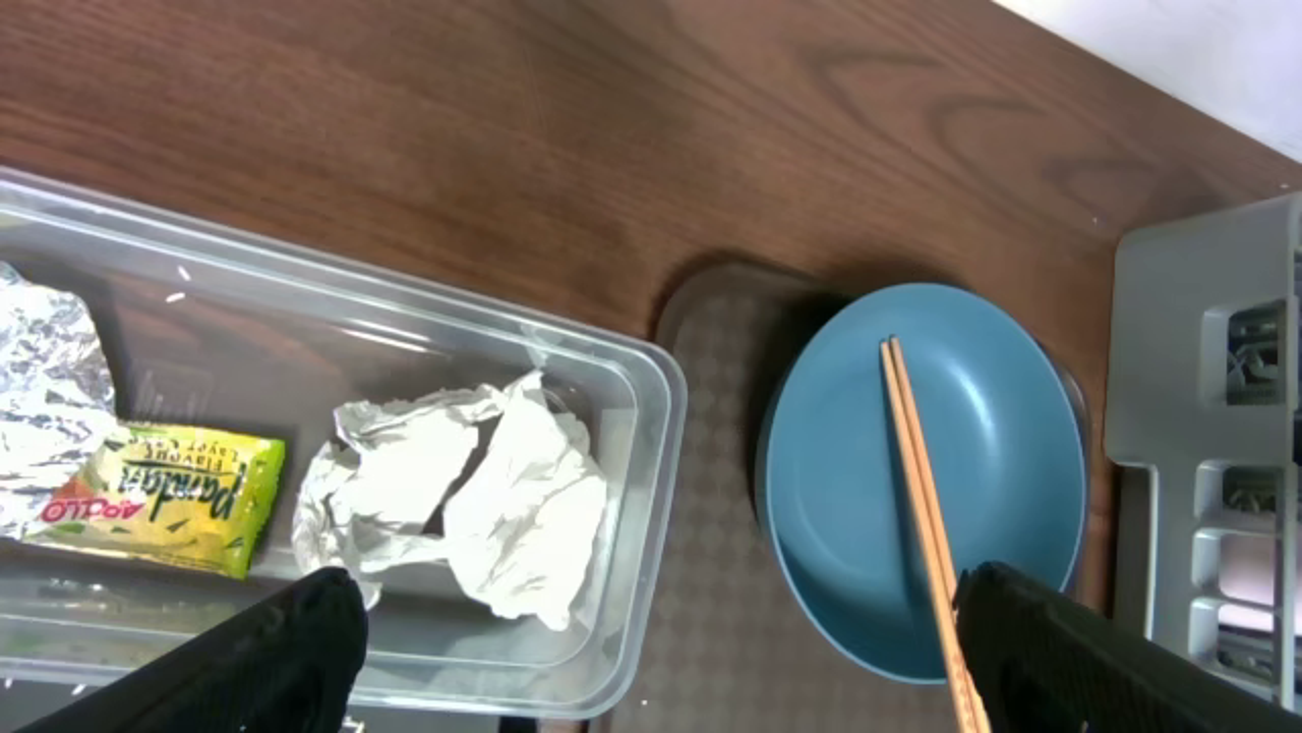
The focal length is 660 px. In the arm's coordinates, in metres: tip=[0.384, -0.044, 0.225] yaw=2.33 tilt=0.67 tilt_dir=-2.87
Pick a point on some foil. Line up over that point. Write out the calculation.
Foil: at (55, 383)
Where the gripper would land: (489, 501)
Gap right in the image ≈ -0.160 m
Gap up in the image ≈ 0.046 m
Image right, in the arm's axes = (cos(yaw), sin(yaw)) = (cos(2.33), sin(2.33)) = (-0.688, 0.725)
Image up, in the arm's axes = (-sin(yaw), cos(yaw)) = (-0.725, -0.688)
Move = gap right × image right + gap up × image up = -0.160 × (-0.688, 0.725) + 0.046 × (-0.725, -0.688) = (0.077, -0.148) m
Goal = tip + move = (0.384, -0.044) + (0.077, -0.148) = (0.461, -0.192) m
Distance to move = √(0.077² + (-0.148)²) = 0.167 m
Lined up already (within 0.02 m)? 0.167 ≥ 0.02, so no
